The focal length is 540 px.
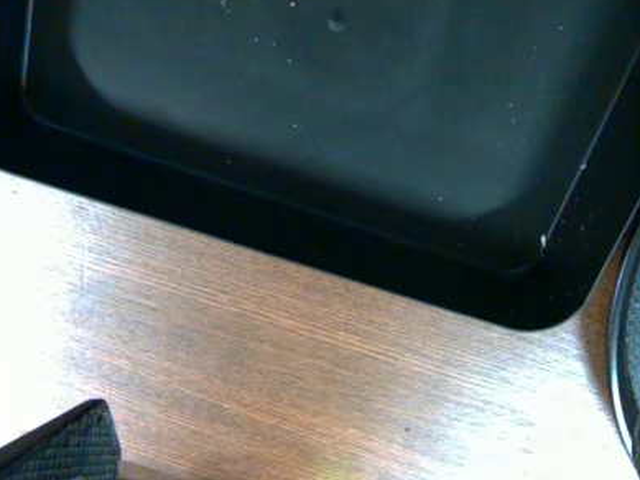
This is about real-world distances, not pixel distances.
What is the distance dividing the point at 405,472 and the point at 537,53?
0.24 m

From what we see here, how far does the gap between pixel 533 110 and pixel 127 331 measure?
0.23 meters

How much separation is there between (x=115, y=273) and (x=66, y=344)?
54mm

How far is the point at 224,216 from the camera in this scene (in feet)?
0.79

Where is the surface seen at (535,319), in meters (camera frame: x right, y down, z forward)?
(0.097, 0.036, 0.232)

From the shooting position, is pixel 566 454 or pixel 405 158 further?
pixel 566 454

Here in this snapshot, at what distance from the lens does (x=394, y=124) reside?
234 millimetres

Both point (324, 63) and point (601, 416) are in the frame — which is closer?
point (324, 63)

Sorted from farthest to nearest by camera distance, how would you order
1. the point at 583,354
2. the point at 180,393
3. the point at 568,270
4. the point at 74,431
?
the point at 180,393, the point at 583,354, the point at 568,270, the point at 74,431

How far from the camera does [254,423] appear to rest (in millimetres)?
305

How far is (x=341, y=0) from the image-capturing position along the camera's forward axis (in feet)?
0.72

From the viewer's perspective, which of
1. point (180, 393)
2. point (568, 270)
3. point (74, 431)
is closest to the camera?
point (74, 431)

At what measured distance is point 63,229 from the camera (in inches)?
10.80

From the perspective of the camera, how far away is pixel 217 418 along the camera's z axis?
0.31 m

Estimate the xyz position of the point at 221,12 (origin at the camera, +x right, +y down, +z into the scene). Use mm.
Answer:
(-40, -95, 227)

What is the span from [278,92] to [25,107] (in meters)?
0.11

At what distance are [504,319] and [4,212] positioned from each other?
24.5 cm

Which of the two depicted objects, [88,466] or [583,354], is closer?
[88,466]

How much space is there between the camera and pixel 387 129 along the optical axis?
0.23 metres

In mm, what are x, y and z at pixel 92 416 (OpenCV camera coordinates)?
(-37, 29, 92)

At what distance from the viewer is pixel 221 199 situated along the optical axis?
0.25 meters

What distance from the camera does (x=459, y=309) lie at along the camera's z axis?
0.24 metres

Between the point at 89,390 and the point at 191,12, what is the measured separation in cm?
20.8
